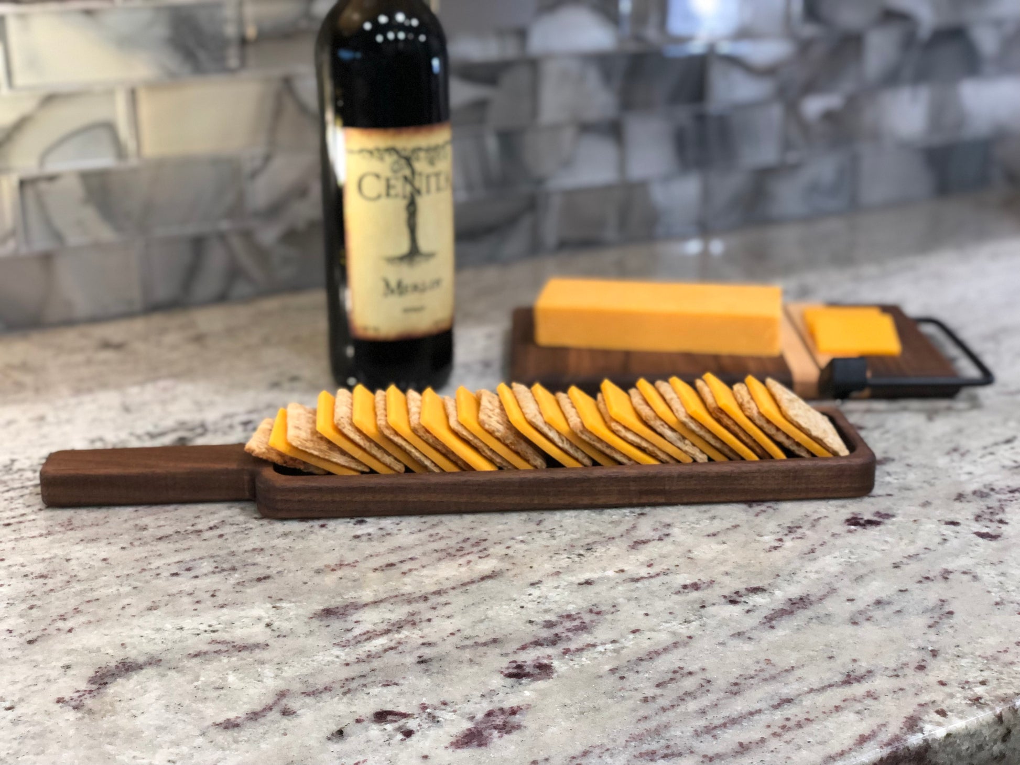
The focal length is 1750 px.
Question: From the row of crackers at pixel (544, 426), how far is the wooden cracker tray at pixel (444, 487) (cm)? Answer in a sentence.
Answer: The Euclidean distance from the row of crackers at pixel (544, 426) to the wooden cracker tray at pixel (444, 487) measures 5.7 cm.

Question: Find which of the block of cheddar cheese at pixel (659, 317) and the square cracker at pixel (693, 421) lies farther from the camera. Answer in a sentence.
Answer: Of the block of cheddar cheese at pixel (659, 317) and the square cracker at pixel (693, 421), the one with the larger depth is the block of cheddar cheese.

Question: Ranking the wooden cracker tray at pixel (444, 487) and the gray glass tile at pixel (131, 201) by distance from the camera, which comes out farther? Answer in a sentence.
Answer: From the camera's viewpoint, the farther of the wooden cracker tray at pixel (444, 487) and the gray glass tile at pixel (131, 201) is the gray glass tile.

